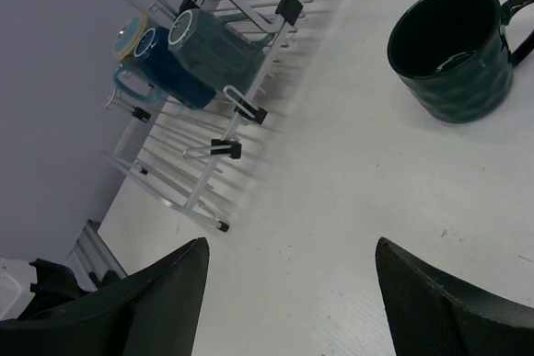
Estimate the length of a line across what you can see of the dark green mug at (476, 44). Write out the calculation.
True size ≈ 10.0 cm
Edge pixels: (414, 4), (513, 68)
Size in the image = √((513 - 414)² + (68 - 4)²) = 118 px
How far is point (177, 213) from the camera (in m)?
0.581
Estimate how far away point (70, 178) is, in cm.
71.5
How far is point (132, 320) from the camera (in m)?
0.075
